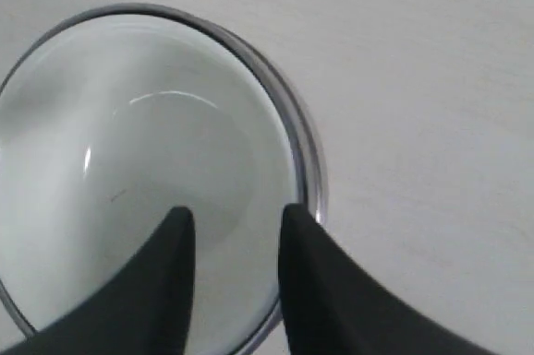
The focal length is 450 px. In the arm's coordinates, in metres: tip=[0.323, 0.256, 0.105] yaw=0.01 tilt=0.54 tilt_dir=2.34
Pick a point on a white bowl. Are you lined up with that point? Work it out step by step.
White bowl: at (127, 174)
Going straight down, the gripper lands at: (315, 191)
Offset right in the image ≈ -0.087 m
Offset up in the image ≈ 0.005 m
Image right, in the arm's axes = (cos(yaw), sin(yaw)) = (cos(0.01), sin(0.01)) = (1.000, 0.010)
Image up, in the arm's axes = (-sin(yaw), cos(yaw)) = (-0.010, 1.000)
Move = offset right × image right + offset up × image up = -0.087 × (1.000, 0.010) + 0.005 × (-0.010, 1.000) = (-0.087, 0.004) m
Target = tip + move = (0.323, 0.256) + (-0.087, 0.004) = (0.236, 0.260) m
Distance to move = √((-0.087)² + 0.004²) = 0.087 m
Lined up (within 0.02 m)? 0.087 ≥ 0.02, so no
